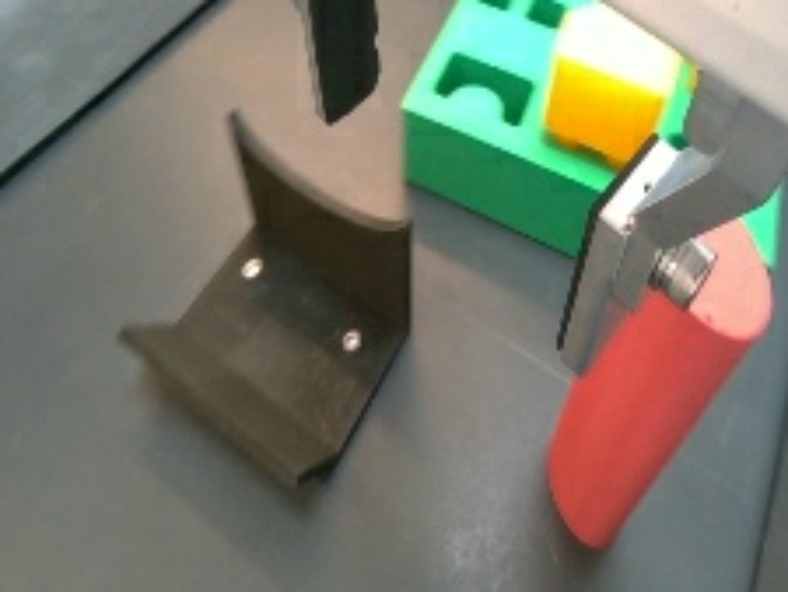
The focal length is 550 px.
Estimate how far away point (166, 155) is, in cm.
39.5
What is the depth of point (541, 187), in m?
0.341
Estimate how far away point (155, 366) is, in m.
0.279
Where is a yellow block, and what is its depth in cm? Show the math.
Position in the image: (611, 89)
Endpoints: (556, 61), (659, 112)
Span in the image = sqrt((659 - 556)**2 + (112 - 61)**2) = 115 px
Actual span ~ 5.9 cm
Depth = focal length * actual span / span in the image = 550 * 5.9 / 115 = 28.2 cm
